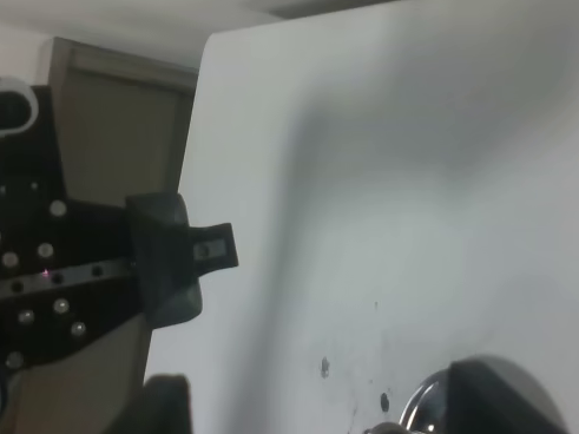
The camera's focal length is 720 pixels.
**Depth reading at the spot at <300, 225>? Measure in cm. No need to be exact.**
45

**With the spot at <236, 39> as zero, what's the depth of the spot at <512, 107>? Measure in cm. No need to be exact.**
-33

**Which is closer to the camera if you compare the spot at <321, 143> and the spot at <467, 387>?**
spot at <467, 387>

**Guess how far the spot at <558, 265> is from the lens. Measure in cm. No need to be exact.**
25

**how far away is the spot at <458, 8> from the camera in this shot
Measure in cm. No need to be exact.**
32

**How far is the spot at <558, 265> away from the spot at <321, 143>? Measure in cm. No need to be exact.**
21

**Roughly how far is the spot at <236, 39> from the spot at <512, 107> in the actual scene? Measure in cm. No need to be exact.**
37

